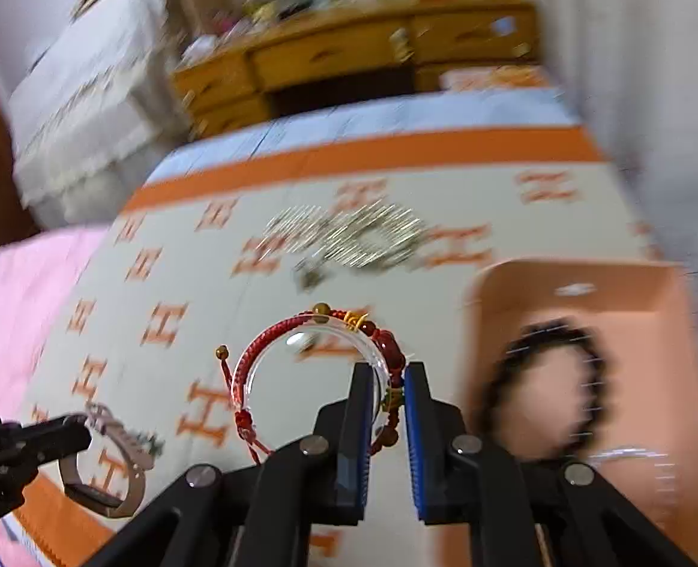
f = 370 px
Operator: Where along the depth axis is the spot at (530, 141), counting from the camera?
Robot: Somewhere near 0.331 m.
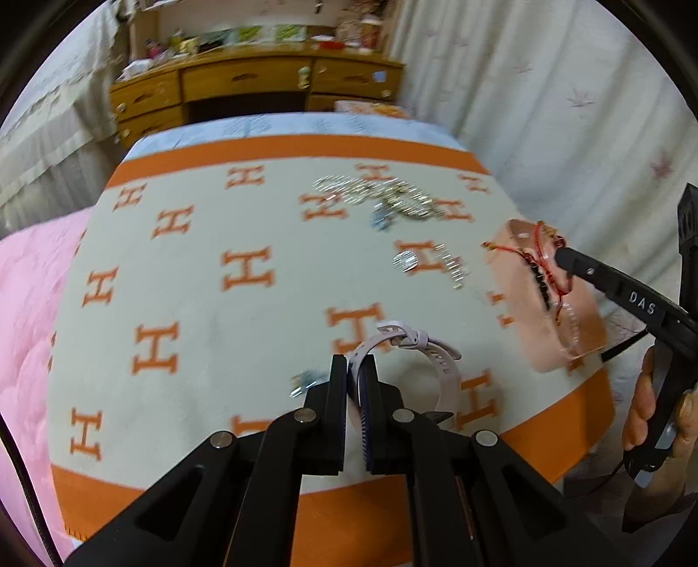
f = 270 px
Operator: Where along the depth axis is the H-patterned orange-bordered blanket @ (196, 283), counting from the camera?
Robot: Somewhere near 0.218 m.
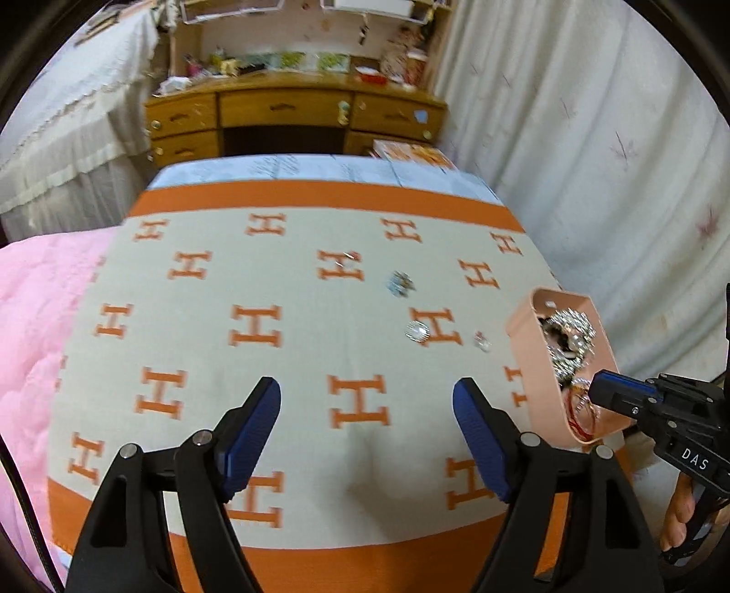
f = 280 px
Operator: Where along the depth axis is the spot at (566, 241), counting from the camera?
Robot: Somewhere near 0.414 m.
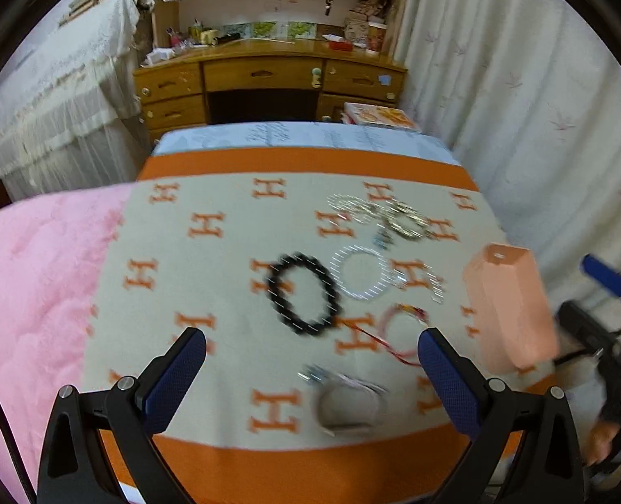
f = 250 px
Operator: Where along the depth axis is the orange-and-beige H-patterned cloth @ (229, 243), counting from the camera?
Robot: Somewhere near 0.310 m.
